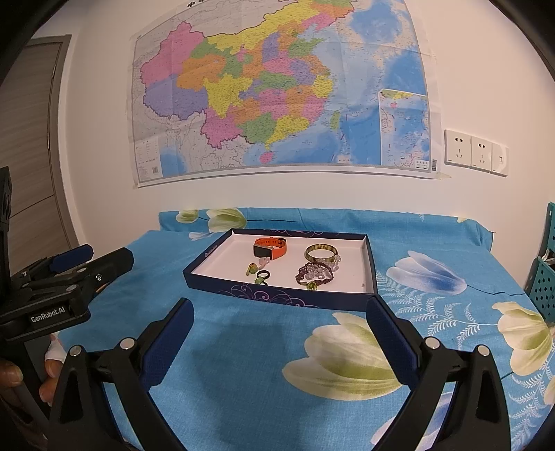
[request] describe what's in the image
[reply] A shallow white tray with a dark patterned rim holds a few bands and bracelet-like items on a blue floral tablecloth, with black gripper fingers in front and a colorful map on the wall behind.
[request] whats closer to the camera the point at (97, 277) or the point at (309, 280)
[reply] the point at (97, 277)
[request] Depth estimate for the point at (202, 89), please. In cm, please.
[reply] 45.1 centimetres
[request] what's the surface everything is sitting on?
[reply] A table with a blue floral cloth
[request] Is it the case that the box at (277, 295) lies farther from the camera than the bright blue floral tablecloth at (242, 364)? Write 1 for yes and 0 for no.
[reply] 1
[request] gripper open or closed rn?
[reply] The gripper is open.
